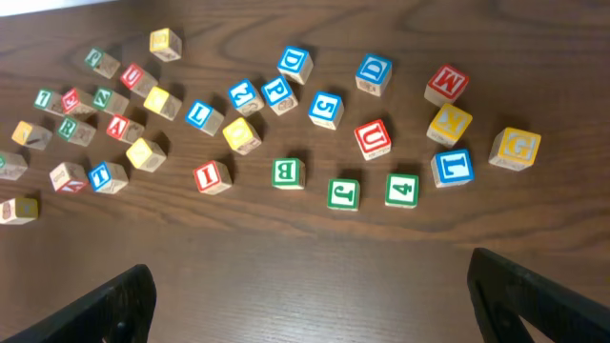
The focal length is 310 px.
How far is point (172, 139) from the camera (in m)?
0.421
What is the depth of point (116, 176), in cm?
40.8
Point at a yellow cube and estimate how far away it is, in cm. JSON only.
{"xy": [452, 120], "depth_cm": 30.4}
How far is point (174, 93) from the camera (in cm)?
43.6
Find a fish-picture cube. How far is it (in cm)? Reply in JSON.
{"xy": [516, 147], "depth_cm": 28.5}
